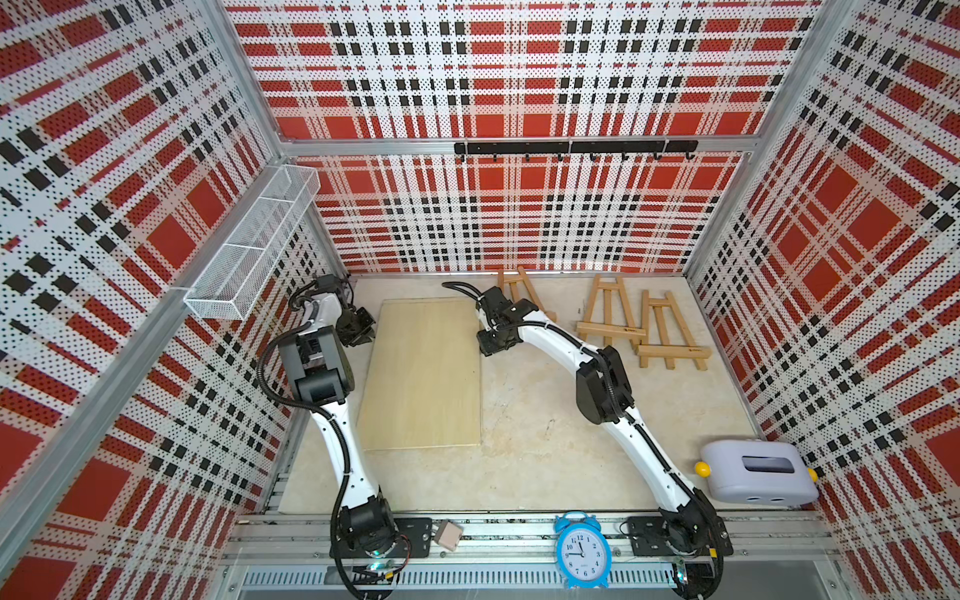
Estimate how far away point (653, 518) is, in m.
0.769
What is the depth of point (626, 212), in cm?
110.8
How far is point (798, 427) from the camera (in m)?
0.832
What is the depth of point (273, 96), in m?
0.836
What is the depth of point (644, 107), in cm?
86.2
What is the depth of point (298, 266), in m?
1.016
